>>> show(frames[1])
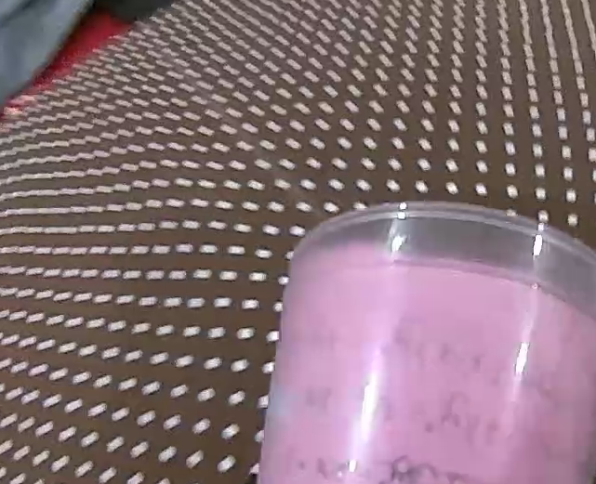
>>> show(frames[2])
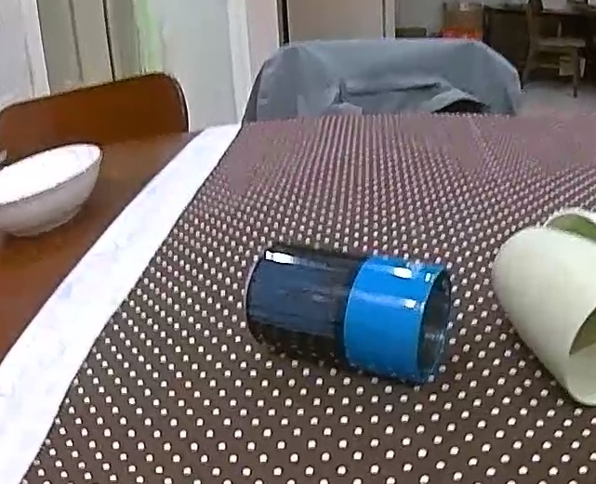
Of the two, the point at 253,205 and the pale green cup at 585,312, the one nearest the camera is the pale green cup at 585,312.
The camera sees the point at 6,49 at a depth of 52 inches.
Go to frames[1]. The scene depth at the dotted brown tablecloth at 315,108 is 11 inches.
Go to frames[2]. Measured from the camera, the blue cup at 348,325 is 12 inches away.
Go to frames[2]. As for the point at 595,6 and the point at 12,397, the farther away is the point at 595,6.
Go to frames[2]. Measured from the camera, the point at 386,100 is 40 inches away.
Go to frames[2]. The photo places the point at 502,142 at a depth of 27 inches.
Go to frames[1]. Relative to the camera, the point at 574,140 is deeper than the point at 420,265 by 6 inches.
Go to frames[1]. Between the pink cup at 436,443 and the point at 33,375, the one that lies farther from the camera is the point at 33,375.
